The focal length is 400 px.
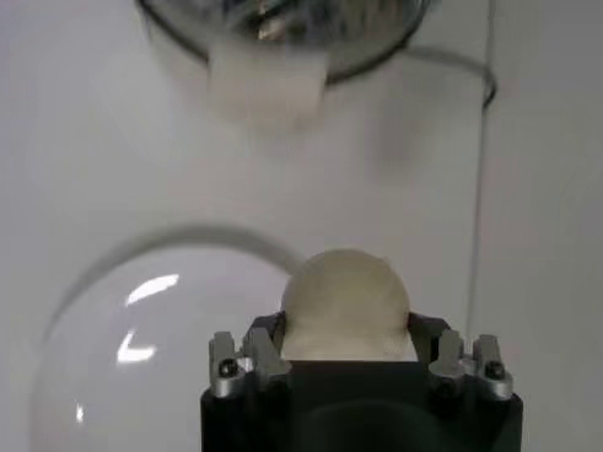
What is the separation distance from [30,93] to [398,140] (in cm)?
41.4

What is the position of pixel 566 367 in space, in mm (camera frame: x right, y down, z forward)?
(362, 194, 520)

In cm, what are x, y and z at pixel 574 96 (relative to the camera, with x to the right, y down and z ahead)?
(39.2, -18.6, 54.9)

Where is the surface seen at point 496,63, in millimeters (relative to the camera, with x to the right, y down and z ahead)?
(268, -223, 532)

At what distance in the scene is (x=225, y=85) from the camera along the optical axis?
1.326ft

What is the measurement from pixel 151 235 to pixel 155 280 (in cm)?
4.9

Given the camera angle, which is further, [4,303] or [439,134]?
[439,134]

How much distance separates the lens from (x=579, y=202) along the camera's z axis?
0.540m

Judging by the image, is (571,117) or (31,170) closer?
(31,170)

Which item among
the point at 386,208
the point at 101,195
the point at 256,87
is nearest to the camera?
the point at 256,87

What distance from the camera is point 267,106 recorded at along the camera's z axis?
1.461ft

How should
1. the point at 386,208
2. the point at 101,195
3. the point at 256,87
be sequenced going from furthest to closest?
the point at 386,208 > the point at 101,195 > the point at 256,87

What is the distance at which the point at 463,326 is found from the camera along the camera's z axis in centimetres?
50.0

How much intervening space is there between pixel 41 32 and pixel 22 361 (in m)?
0.344

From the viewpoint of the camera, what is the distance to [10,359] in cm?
41.7

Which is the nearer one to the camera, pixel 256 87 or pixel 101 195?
pixel 256 87

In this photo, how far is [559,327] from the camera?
1.713 ft

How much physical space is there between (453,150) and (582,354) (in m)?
0.335

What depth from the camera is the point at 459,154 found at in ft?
1.692

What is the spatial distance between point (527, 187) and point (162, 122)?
0.472m

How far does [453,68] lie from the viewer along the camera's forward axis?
1.713ft

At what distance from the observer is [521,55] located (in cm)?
54.0

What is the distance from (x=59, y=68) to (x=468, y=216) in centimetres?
50.7
